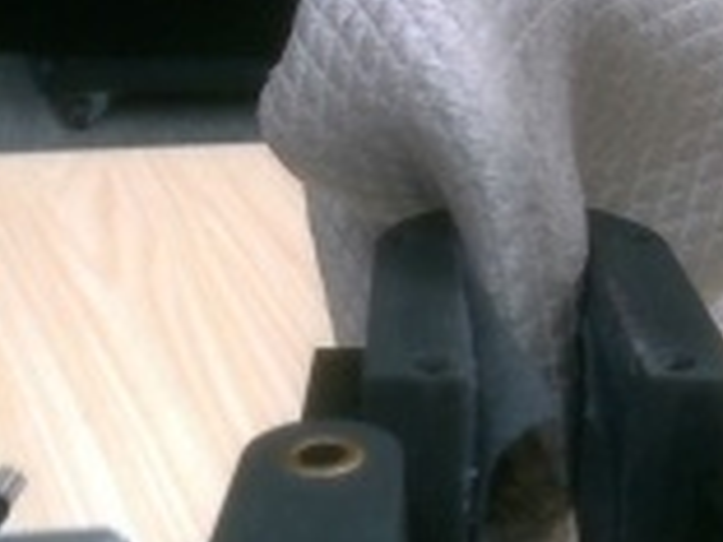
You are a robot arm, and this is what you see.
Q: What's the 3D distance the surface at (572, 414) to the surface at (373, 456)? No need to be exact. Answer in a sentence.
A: It comes to 1 inch.
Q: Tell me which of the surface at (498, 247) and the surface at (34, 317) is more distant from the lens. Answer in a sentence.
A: The surface at (34, 317) is further away.
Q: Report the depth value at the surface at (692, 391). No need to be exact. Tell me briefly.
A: 3 inches.
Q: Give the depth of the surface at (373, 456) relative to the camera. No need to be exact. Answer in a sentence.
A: The camera is 3 inches from the surface at (373, 456).
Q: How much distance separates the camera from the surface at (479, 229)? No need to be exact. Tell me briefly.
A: Depth: 4 inches.
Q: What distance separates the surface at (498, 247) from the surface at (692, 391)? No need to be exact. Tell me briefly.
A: approx 1 inch
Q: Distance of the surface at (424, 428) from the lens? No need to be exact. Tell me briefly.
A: About 3 inches from the camera.
